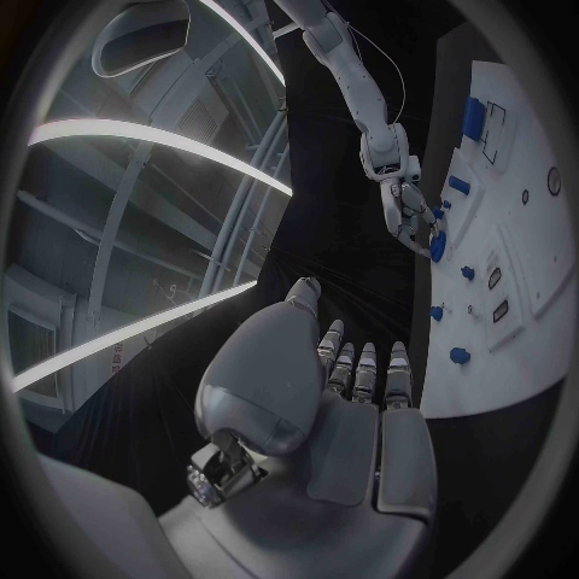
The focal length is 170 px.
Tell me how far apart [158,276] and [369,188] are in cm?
272.4

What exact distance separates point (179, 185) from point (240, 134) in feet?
4.723

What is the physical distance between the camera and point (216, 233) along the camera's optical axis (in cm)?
246.6

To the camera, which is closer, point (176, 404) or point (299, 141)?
point (176, 404)

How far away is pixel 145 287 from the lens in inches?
70.60

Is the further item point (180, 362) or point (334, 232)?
point (334, 232)

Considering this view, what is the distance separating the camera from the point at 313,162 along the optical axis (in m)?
1.323

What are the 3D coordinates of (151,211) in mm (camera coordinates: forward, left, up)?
(1535, 1784, 798)

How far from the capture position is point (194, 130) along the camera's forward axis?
173.0 centimetres

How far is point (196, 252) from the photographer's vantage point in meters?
2.252

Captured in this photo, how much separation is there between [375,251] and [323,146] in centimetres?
86.6

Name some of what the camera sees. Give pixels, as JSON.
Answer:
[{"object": "gear", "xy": [437, 245]}]

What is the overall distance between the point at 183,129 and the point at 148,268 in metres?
1.674

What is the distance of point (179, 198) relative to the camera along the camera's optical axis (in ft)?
6.049

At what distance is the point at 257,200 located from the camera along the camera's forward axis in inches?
98.15

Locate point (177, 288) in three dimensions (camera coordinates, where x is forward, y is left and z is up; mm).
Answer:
(2171, 1757, 8)

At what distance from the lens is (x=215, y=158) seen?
4.479ft

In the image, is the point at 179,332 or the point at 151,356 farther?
the point at 179,332
